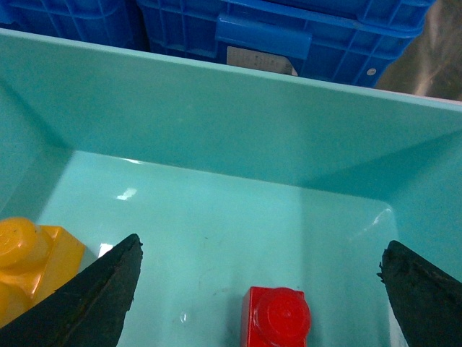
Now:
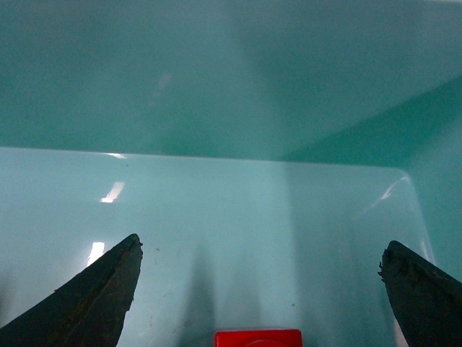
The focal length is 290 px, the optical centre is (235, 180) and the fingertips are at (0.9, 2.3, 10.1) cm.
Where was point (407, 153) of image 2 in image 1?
[391, 191]
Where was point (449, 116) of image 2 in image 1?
[420, 167]
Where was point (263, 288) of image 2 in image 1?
[278, 273]
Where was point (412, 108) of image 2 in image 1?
[394, 160]
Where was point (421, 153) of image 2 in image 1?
[400, 192]
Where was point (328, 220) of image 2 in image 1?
[330, 233]
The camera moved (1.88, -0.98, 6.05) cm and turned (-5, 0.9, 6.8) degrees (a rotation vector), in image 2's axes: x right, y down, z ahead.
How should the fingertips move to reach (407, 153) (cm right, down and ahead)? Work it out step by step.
In image 1: (391, 191)
Lens distortion: small
With the camera's turn undone = (391, 191) rotated by (5, -0.9, -6.8) degrees = (384, 148)
Parallax in x = 384 - 407 = -23 px
Pixels from centre = 384 - 235 = 149 px
Depth = (focal length * move right - pixels from centre * move ahead) / parallax = (290 * 1.88 - 149 * 6.05) / (-23) = (545.2 - 901.45) / (-23) = -356.25 / (-23) = 15.5 cm
Right of the camera = (x - centre x) * depth / focal length = (407 - 235) * 15.5 / 290 = 9.2 cm
Down from the camera = (y - centre y) * depth / focal length = (153 - 180) * 15.5 / 290 = -1.4 cm
From the fingertips = (right, down, depth) - fingertips = (9.2, -1.4, 15.5) - (0.9, 2.3, 10.1) = (8.3, -3.7, 5.4) cm
Between the fingers? no
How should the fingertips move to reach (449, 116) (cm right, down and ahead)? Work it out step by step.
In image 1: (420, 167)
Lens distortion: small
With the camera's turn undone = (420, 167) rotated by (5, -0.9, -6.8) degrees = (411, 120)
Parallax in x = 411 - 449 = -38 px
Pixels from centre = 411 - 235 = 176 px
Depth = (focal length * move right - pixels from centre * move ahead) / parallax = (290 * 1.88 - 176 * 6.05) / (-38) = (545.2 - 1064.8) / (-38) = -519.6 / (-38) = 13.7 cm
Right of the camera ~ 10.3 cm
Down from the camera ~ -3.0 cm
From the fingertips = (right, down, depth) - fingertips = (10.3, -3.0, 13.7) - (0.9, 2.3, 10.1) = (9.4, -5.3, 3.6) cm
Between the fingers? no
